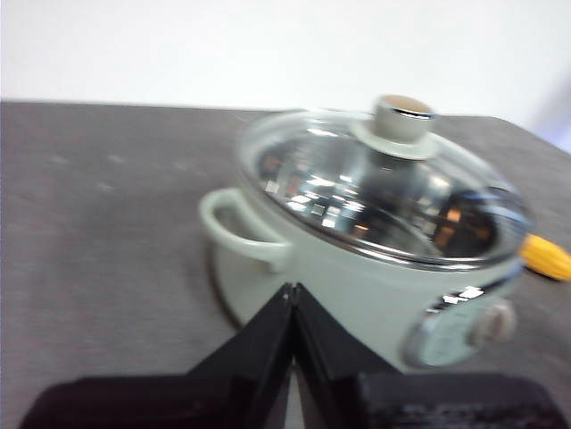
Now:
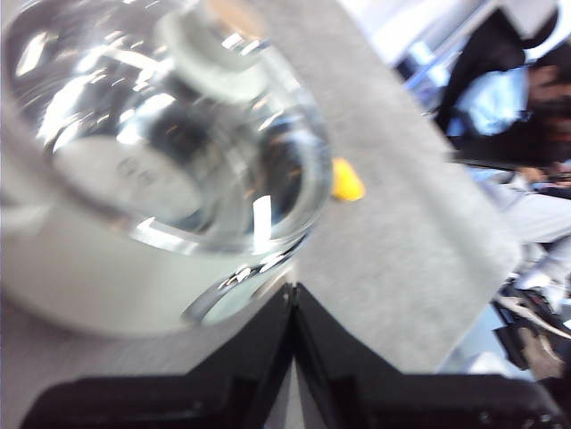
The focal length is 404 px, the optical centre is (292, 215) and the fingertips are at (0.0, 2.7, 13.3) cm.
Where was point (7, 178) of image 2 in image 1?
[265, 226]
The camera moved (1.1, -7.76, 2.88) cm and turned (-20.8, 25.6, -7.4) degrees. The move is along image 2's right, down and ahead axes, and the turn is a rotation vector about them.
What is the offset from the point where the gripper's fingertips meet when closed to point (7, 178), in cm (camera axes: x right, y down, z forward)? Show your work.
Same point in image 1: (265, 226)
Lens distortion: small
With the camera's turn undone = (265, 226) rotated by (20.8, -25.6, 7.4) degrees = (63, 43)
Disparity in y = 43 - 178 = -135 px
Pixels from centre = 43 - 215 = -172 px
Depth = (focal length * move down - pixels from centre * move ahead) / disparity = (404 * (-7.76) - (-172) * 2.88) / (-135) = (-3135.04 - (-495.36)) / (-135) = -2639.68 / (-135) = 19.6 cm
Right of the camera = (x - centre x) * depth / focal length = (7 - 292) * 19.6 / 404 = -13.8 cm
Down from the camera = (y - centre y) * depth / focal length = (178 - 215) * 19.6 / 404 = -1.8 cm
From the fingertips = (right, down, depth) - fingertips = (-13.8, -1.8, 19.6) - (0.0, 2.7, 13.3) = (-13.8, -4.5, 6.3) cm
Between the fingers? no
